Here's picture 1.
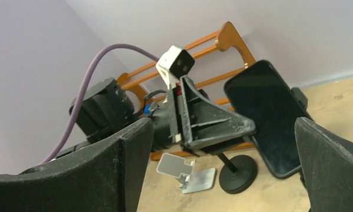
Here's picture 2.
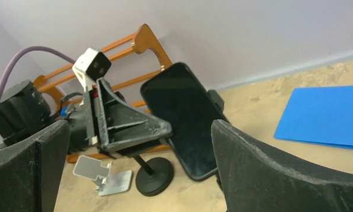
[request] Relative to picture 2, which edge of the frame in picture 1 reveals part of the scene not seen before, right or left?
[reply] left
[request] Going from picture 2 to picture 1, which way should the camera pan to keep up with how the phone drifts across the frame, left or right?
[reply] right
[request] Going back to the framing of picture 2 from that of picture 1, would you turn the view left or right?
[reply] right
